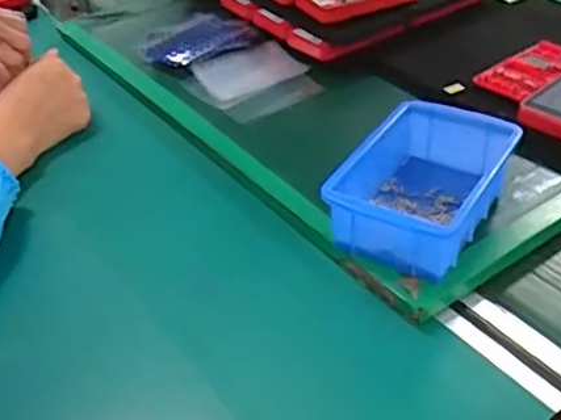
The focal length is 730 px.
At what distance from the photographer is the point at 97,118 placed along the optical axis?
2.401ft

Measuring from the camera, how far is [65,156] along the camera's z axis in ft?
2.29

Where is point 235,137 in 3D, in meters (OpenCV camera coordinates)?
(-0.043, -0.070, 0.699)

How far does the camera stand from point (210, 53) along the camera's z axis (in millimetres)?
767

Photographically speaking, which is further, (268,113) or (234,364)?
(234,364)

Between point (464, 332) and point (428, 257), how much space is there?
0.208ft

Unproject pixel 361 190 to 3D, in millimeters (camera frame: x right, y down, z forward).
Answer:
(61, -14, 552)

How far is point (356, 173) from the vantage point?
1.774 feet

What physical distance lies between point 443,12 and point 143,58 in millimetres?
330

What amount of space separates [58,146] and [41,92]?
0.176 feet

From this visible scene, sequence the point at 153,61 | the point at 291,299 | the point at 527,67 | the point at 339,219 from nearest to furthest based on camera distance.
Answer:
1. the point at 339,219
2. the point at 527,67
3. the point at 153,61
4. the point at 291,299

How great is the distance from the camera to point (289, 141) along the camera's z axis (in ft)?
2.41

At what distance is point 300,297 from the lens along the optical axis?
92.1cm

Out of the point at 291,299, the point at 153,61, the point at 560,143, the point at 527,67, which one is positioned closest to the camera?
the point at 560,143

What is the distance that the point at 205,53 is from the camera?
2.509ft

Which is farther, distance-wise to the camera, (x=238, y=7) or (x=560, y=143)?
(x=238, y=7)

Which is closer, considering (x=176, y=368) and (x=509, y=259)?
(x=509, y=259)

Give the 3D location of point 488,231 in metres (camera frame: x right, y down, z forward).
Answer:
(0.155, 0.016, 0.544)

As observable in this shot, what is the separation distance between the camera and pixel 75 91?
2.296 ft

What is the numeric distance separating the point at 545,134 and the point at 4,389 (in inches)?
24.47

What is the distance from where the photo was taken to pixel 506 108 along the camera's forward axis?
668 millimetres

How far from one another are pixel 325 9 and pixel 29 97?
11.94 inches

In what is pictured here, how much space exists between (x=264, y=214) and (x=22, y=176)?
0.922 feet
